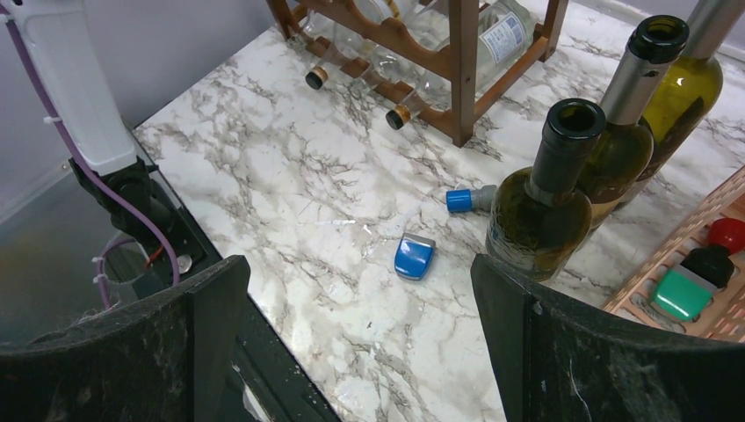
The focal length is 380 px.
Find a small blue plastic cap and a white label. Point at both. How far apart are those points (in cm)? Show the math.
Small blue plastic cap: pixel (415, 252), depth ≈ 47.0 cm
White label: pixel (502, 39), depth ≈ 53.1 cm
Gap in the image plane ≈ 32.0 cm
Depth gap = 53.1 − 47.0 = 6.1 cm
Distance = √(gap in the image plane² + depth gap²) = √(32.0² + 6.1²) = 32.6 cm
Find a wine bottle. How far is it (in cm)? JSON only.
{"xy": [541, 211], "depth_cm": 26.3}
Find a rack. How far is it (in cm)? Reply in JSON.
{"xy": [451, 61], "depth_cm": 42.6}
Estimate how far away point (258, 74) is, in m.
0.713
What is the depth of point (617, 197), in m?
0.321
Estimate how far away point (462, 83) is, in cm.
44.7
